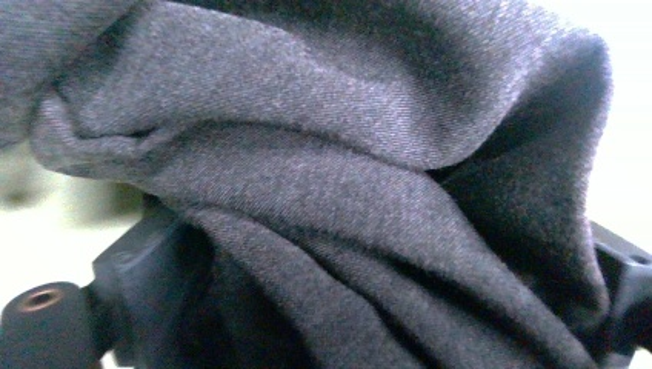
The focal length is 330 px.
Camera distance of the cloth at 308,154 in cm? 7 centimeters
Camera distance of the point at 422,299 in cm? 6 centimeters
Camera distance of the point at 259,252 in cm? 6 centimeters
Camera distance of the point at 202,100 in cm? 6 centimeters
